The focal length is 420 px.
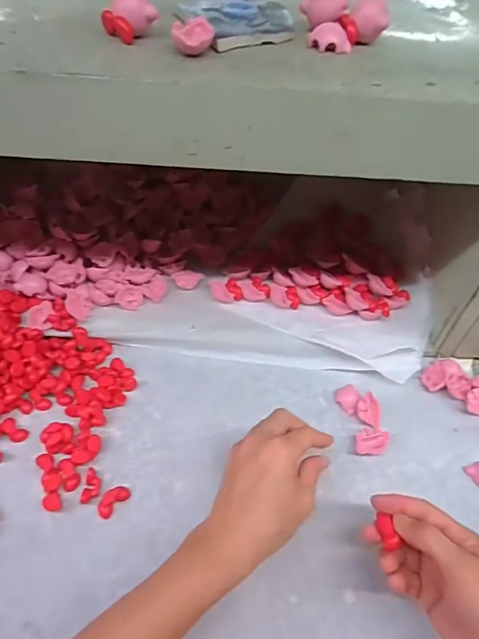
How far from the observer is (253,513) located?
0.284 m

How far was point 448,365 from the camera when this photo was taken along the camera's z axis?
48.3 centimetres

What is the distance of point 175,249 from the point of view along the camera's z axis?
540mm

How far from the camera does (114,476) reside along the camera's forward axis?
400mm

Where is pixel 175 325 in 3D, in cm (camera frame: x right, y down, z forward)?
(-7.5, 0.7, 49.1)

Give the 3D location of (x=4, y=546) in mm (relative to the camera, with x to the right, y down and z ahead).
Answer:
(-202, 195, 360)

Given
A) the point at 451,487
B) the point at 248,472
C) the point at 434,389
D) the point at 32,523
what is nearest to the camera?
the point at 248,472

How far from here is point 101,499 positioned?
384 millimetres

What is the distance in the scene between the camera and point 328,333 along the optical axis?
48.8cm

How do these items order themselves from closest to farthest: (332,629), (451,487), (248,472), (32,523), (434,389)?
(248,472) → (332,629) → (32,523) → (451,487) → (434,389)

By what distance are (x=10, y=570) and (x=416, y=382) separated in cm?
43.7

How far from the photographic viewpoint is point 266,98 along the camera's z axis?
27.9 cm

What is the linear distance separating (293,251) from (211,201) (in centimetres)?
14.3

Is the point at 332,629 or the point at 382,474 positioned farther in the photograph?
the point at 382,474

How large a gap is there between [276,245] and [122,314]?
0.221 meters

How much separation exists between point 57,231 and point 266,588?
427 mm

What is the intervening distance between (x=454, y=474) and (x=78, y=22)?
52.2 centimetres

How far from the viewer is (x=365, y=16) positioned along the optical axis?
1.021 feet

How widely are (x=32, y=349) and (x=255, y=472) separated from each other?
29.5 cm

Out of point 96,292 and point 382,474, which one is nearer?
point 382,474

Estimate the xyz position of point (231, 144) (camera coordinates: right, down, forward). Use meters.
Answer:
(-0.006, -0.125, 0.300)

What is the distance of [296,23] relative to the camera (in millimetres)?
332
